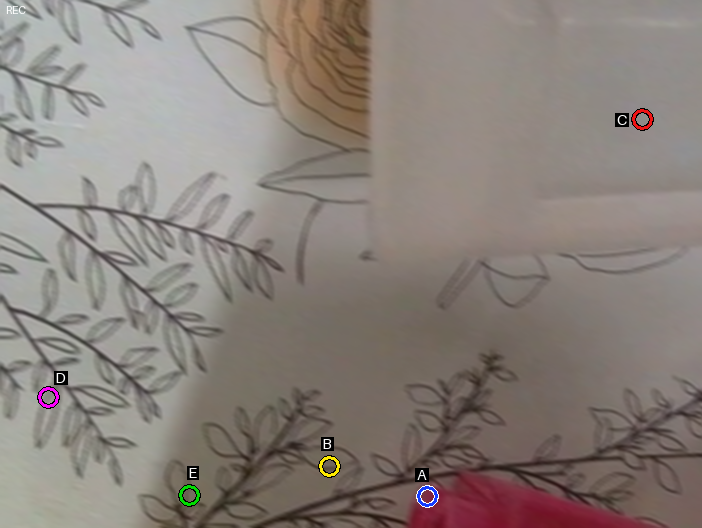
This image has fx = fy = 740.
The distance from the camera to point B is 98 mm.
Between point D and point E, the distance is 22 mm.
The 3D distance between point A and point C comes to 52 mm.
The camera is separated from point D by 98 mm.
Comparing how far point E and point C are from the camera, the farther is point E.
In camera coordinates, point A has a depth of 92 mm.
